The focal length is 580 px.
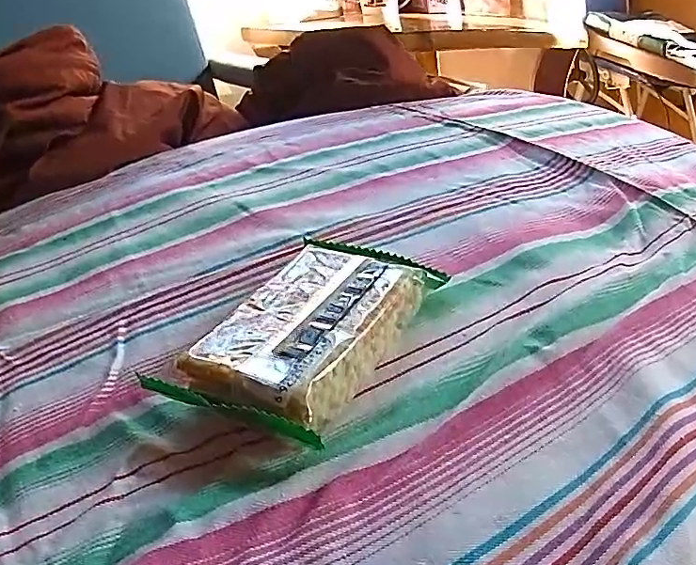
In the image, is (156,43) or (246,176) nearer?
(246,176)

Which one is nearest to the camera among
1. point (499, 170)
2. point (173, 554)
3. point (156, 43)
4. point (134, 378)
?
point (173, 554)

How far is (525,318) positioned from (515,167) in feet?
0.586

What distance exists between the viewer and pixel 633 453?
15.0cm

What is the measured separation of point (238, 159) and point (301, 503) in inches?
11.59

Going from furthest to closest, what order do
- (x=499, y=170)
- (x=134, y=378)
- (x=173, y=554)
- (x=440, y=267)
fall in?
(x=499, y=170), (x=440, y=267), (x=134, y=378), (x=173, y=554)

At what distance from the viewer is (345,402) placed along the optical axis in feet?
0.565

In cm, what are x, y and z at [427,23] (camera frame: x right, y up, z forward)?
(20.7, 58.6, 120.9)

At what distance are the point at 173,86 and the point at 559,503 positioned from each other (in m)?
0.477

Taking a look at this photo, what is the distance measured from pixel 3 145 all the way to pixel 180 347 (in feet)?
0.799

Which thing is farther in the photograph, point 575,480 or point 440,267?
point 440,267

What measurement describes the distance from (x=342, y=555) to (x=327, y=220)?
193mm

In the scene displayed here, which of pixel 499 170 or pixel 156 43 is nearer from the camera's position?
pixel 499 170

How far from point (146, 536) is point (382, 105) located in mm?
442

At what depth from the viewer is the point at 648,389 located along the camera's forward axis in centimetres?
17.5

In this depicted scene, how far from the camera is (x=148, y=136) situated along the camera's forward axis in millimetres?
414

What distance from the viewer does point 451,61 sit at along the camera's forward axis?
119.0 cm

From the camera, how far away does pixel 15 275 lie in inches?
10.70

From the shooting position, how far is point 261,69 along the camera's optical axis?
0.538 m

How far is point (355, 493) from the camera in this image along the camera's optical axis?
14.2 cm

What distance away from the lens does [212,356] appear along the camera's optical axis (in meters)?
0.168

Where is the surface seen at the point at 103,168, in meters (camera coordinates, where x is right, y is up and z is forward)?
(-0.168, 0.089, 0.388)

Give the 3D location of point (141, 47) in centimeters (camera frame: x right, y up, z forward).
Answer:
(-30.8, 40.7, 86.9)
